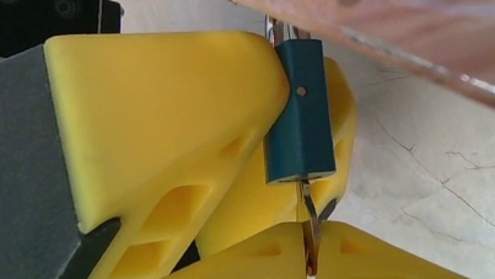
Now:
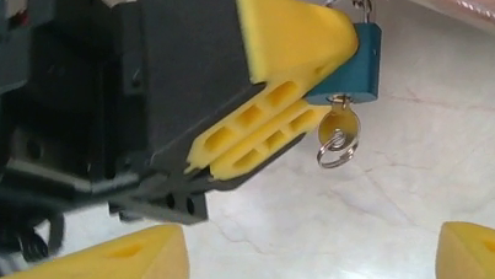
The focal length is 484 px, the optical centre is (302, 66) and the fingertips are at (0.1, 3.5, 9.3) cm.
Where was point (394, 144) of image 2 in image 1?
[470, 139]
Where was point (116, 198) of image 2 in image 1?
out of view
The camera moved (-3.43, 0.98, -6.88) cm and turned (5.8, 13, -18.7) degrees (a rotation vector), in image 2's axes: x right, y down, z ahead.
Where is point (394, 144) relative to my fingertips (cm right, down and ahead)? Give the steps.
Same point in image 1: (470, 139)
Lens distortion: small
Without the rotation = (470, 139) rotated by (-5.8, -13, 18.7) degrees = (320, 217)
Parallax in x = 320 - 394 = -74 px
Pixels from centre = 320 - 302 = 18 px
Depth = (focal length * move right - pixels from centre * move ahead) / parallax = (484 * (-3.43) - 18 * (-6.88)) / (-74) = (-1660.12 - (-123.84)) / (-74) = -1536.28 / (-74) = 20.8 cm
Right of the camera = (x - centre x) * depth / focal length = (394 - 302) * 20.8 / 484 = 4.0 cm
Down from the camera = (y - centre y) * depth / focal length = (144 - 66) * 20.8 / 484 = 3.4 cm
From the fingertips = (right, down, depth) - fingertips = (4.0, 3.4, 20.8) - (0.1, 3.5, 9.3) = (3.9, -0.1, 11.5) cm
Is that point where the fingertips would close? no
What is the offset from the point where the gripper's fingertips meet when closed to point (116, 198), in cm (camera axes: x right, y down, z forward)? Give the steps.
Same point in image 1: out of view, so can't triangulate
Depth by eye ~ 14.0 cm
Right of the camera = (x - centre x) * depth / focal length = (116 - 302) * 14.0 / 484 = -5.4 cm
Down from the camera = (y - centre y) * depth / focal length = (198 - 66) * 14.0 / 484 = 3.8 cm
From the fingertips = (right, down, depth) - fingertips = (-5.4, 3.8, 14.0) - (0.1, 3.5, 9.3) = (-5.5, 0.3, 4.7) cm
Is that point where the fingertips would close? no
